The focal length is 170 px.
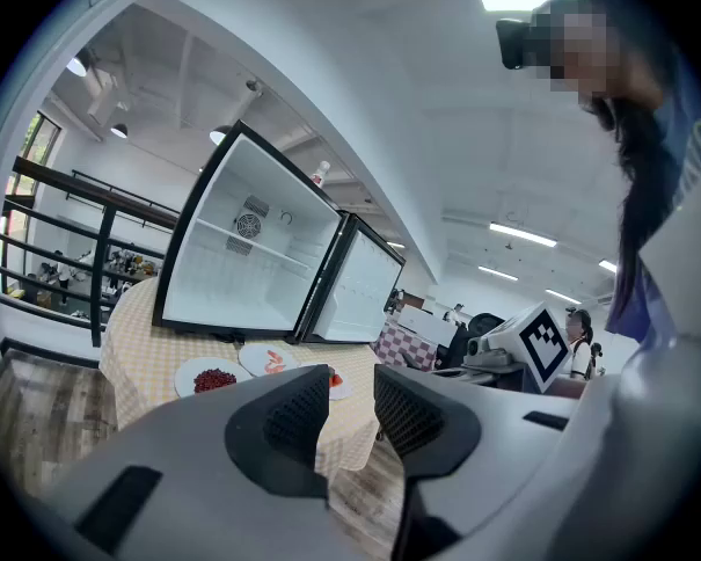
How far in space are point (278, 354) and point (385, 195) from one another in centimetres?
213.6

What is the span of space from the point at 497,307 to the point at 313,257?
18.816 feet

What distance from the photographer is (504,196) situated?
2.322 meters

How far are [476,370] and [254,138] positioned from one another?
0.547m

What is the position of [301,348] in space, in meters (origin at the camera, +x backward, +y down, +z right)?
(-0.577, 0.237, -0.169)

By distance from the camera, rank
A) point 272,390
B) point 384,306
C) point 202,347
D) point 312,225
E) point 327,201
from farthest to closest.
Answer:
point 384,306
point 312,225
point 327,201
point 202,347
point 272,390

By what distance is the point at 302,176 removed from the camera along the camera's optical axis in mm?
417

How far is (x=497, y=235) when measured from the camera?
3.310m

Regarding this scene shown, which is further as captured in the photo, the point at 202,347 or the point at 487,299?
the point at 487,299

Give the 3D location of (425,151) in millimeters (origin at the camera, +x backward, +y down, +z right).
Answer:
(-2302, -2076, 1212)

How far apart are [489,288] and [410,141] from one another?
15.263 ft

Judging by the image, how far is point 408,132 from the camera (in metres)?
1.928

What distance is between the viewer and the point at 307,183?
0.435 metres

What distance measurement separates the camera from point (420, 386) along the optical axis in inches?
3.06

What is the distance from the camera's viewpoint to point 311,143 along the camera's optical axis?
3029 millimetres

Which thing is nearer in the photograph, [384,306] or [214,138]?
[384,306]

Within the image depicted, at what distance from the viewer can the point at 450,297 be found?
502.5cm

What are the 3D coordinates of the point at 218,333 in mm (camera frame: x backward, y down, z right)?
(-376, 136, -336)

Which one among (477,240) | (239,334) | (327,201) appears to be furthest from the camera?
(477,240)

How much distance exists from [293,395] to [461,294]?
588.6 cm

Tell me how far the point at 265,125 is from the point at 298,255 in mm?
4226

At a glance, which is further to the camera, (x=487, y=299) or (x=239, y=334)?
(x=487, y=299)

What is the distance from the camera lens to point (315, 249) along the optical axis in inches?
23.14
